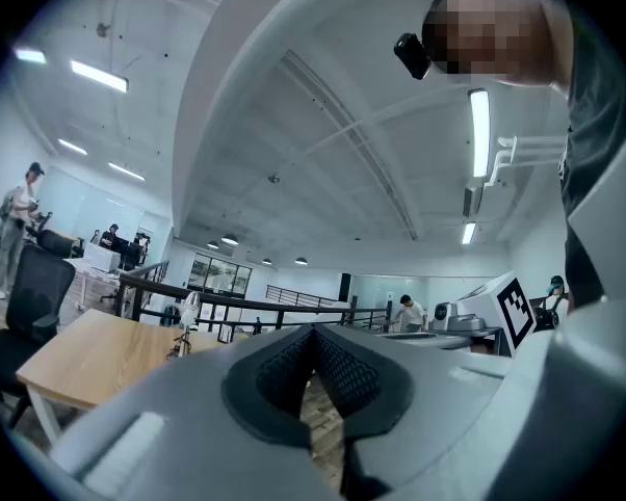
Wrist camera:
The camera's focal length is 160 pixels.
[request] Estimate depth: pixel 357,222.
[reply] 466cm
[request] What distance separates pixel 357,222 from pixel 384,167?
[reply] 244cm
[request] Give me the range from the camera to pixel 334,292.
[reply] 601cm
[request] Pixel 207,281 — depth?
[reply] 615cm
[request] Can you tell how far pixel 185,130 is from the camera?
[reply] 82cm
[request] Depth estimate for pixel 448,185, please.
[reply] 232cm
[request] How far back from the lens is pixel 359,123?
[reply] 162cm
